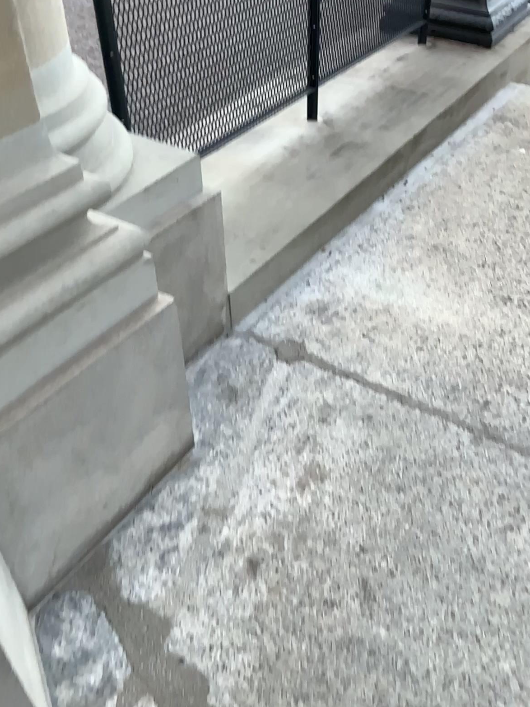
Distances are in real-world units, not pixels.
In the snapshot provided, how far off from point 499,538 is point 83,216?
3.75 ft

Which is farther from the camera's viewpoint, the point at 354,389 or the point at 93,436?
the point at 354,389

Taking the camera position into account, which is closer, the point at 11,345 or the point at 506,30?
the point at 11,345

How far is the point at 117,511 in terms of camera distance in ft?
5.54

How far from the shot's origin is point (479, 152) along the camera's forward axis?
10.5ft

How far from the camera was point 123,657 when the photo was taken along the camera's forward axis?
147 cm

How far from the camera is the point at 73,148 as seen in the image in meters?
1.53

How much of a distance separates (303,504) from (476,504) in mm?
411

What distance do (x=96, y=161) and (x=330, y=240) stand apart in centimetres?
114

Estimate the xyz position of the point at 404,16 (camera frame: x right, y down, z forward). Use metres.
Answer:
(0.68, -1.64, 3.47)

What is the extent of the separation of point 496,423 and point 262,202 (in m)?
1.16

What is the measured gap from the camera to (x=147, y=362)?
1558mm

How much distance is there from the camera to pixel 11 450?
4.27 ft

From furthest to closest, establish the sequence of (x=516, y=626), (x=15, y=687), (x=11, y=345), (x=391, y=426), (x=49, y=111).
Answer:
(x=391, y=426) → (x=516, y=626) → (x=49, y=111) → (x=11, y=345) → (x=15, y=687)

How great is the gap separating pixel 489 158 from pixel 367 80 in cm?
73

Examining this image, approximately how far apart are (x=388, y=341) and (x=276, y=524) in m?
0.74

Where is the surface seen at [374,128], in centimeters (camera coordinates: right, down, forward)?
(47, -96, 304)

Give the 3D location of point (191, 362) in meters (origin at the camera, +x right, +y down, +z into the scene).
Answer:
(-0.21, 0.02, 2.11)

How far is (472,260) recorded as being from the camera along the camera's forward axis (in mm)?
2523

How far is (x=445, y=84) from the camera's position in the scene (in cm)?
342

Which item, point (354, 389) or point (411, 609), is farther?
point (354, 389)

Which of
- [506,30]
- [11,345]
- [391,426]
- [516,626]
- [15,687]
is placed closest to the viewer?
[15,687]

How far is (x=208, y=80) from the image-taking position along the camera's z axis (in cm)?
238
